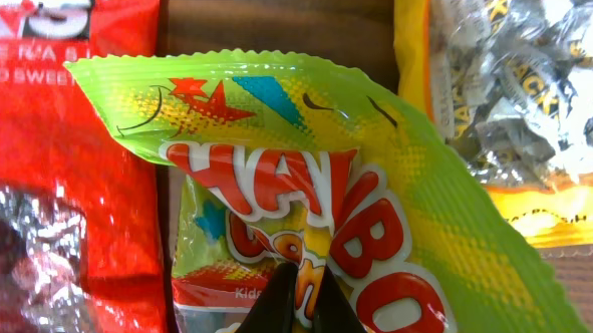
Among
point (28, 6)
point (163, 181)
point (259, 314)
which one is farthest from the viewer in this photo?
point (163, 181)

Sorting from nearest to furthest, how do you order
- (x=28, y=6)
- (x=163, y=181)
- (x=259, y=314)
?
(x=259, y=314) < (x=28, y=6) < (x=163, y=181)

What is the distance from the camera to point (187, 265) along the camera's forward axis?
0.313 feet

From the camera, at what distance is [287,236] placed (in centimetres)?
8.1

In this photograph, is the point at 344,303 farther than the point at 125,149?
No

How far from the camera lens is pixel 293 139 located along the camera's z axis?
81mm

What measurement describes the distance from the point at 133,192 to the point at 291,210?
0.170 ft

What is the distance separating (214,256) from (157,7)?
0.078 meters

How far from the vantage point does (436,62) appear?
76 millimetres

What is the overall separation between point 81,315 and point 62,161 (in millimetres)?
47

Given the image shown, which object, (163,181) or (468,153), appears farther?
(163,181)

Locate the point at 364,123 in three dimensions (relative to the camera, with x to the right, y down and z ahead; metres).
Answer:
(0.016, -0.010, 0.077)

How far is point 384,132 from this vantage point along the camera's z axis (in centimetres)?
7.6

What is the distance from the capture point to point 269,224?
8.1cm

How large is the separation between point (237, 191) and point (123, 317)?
0.203 ft

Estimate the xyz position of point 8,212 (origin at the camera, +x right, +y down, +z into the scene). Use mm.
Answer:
(-75, 12, 85)

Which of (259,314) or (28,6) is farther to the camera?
(28,6)

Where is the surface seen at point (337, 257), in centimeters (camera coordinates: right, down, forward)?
(1.0, 2.2, 8.0)

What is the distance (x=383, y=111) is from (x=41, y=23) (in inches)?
3.63

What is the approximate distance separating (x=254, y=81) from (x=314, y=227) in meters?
0.037

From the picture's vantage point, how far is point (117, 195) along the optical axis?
9.5cm

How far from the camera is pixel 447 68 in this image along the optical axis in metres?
0.076

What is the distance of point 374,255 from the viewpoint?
76mm
